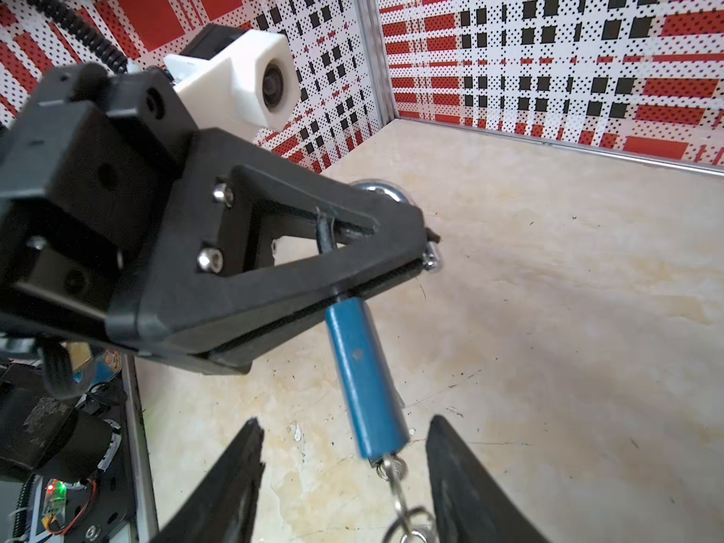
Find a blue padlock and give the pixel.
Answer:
(364, 376)

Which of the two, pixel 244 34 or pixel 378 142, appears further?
pixel 378 142

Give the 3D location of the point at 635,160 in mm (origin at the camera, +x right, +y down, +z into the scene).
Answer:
(377, -144, 445)

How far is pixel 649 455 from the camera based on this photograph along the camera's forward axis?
245mm

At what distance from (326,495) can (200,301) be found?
0.273 meters

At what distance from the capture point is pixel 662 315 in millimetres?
307

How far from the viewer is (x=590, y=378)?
0.287 meters

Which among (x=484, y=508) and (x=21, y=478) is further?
(x=21, y=478)

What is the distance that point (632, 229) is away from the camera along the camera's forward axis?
1.230ft

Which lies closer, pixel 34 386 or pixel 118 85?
pixel 118 85

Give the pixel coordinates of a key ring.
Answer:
[411, 526]

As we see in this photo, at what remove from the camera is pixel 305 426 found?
0.322m

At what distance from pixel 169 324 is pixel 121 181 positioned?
3.8 cm

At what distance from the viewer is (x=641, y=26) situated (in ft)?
1.325

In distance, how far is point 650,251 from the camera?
0.352m

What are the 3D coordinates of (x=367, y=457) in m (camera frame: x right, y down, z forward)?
(0.001, 0.043, 0.077)

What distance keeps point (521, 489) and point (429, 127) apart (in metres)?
0.617

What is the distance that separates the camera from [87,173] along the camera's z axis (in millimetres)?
66

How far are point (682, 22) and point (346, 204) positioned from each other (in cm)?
53.9
